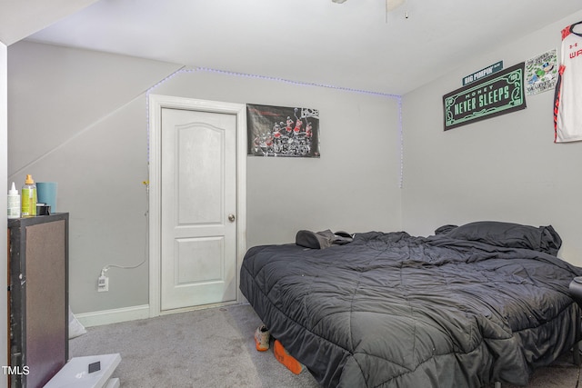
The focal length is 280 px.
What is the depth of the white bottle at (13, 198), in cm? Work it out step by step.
Edge pixels: (13, 181), (13, 218)
True size ~ 16.5 cm
Size in pixels = 218 - 181 = 37 px
Distance = focal length * true size / size in pixels = 280 * 16.5 / 37 = 124.9 cm
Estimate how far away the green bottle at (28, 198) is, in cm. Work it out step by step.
Edge pixels: (29, 174), (29, 216)
True size ~ 20.3 cm
Size in pixels = 216 - 174 = 42 px
Distance = focal length * true size / size in pixels = 280 * 20.3 / 42 = 135.3 cm
